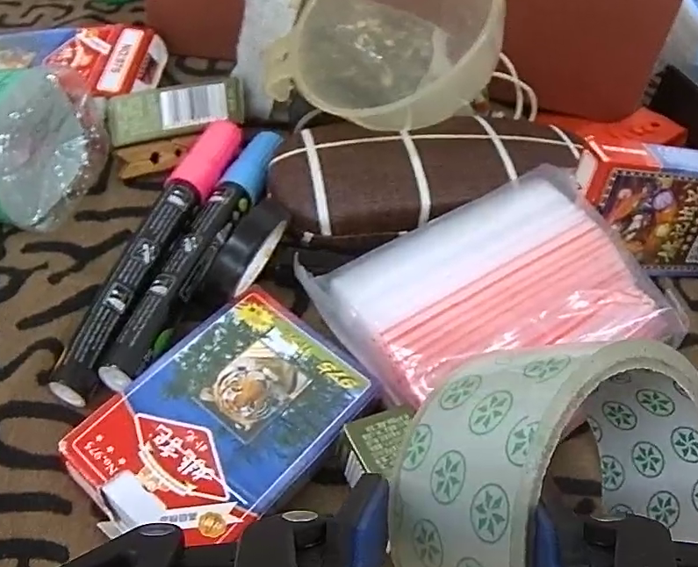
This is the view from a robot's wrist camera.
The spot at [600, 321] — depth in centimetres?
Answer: 20.7
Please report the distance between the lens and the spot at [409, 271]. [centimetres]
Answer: 21.7
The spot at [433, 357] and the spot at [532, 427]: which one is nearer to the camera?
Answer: spot at [532, 427]
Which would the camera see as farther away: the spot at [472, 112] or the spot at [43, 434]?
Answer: spot at [472, 112]
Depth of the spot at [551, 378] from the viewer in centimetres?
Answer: 12.4
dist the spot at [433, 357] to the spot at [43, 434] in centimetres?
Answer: 13.0
